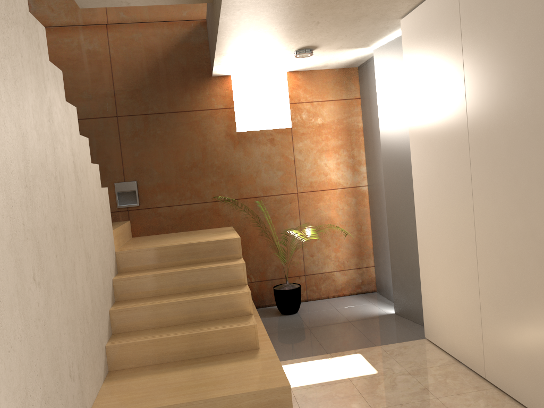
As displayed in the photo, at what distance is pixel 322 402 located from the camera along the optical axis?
9.42 feet

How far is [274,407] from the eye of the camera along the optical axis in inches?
108

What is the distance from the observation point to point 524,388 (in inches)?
102

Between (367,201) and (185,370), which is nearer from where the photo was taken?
(185,370)

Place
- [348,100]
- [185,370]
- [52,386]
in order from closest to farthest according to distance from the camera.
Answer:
[52,386]
[185,370]
[348,100]

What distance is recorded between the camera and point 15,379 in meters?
1.74

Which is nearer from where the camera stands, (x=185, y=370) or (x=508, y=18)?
(x=508, y=18)

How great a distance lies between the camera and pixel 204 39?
493 cm

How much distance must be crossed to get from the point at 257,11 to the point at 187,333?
2253mm

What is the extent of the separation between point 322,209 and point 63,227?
3150 mm

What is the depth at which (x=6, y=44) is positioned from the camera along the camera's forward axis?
2003 millimetres

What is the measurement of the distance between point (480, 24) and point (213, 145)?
2985 millimetres

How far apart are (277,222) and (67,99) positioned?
98.4 inches

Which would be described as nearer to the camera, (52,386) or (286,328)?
(52,386)

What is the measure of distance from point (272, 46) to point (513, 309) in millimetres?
2739

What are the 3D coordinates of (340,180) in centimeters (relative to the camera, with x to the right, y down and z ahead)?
(76, -26, 522)

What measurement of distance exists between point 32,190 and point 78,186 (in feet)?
2.73

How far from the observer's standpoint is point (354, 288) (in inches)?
209

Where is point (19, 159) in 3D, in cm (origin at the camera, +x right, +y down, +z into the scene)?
(-108, -19, 202)

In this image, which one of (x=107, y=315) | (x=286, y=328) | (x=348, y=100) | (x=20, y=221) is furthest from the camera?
(x=348, y=100)

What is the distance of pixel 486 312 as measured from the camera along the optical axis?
2.86 metres

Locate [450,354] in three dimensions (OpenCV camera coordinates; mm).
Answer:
(1284, 1085, 3394)

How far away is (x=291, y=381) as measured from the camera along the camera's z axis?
320cm
